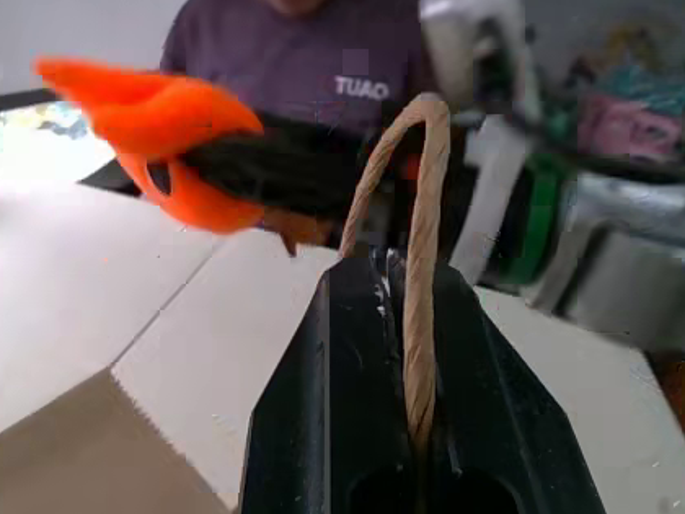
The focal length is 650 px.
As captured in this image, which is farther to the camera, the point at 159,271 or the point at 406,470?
the point at 159,271

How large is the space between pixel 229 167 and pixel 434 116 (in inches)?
5.10

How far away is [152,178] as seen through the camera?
208 millimetres

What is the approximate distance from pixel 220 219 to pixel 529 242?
0.364ft

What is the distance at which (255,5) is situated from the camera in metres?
0.872

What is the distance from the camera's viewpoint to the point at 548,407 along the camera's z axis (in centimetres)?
6.8

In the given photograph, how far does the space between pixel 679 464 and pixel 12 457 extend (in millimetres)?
428

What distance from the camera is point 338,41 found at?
0.873 meters

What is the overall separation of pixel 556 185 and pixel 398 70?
0.698 metres

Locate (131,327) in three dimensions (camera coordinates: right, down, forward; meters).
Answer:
(-0.154, 0.051, 0.464)

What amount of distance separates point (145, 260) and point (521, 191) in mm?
401

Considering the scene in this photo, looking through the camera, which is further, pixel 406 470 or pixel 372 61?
pixel 372 61

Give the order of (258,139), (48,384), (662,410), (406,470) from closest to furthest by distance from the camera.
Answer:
(406,470) → (258,139) → (48,384) → (662,410)

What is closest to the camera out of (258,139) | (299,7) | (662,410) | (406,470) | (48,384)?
(406,470)

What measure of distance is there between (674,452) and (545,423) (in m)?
0.475

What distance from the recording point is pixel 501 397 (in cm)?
6.5

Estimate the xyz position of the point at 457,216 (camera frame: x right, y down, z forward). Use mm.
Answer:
(40, -15, 229)

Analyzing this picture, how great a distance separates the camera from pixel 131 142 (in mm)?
189

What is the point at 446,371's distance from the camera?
0.218 ft

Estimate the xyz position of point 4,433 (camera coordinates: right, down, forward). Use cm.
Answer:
(-17.9, 9.3, 33.4)

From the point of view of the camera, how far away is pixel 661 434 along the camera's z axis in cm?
48.6

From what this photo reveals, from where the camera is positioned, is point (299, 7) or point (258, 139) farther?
point (299, 7)

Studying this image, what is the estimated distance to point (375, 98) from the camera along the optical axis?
0.892m
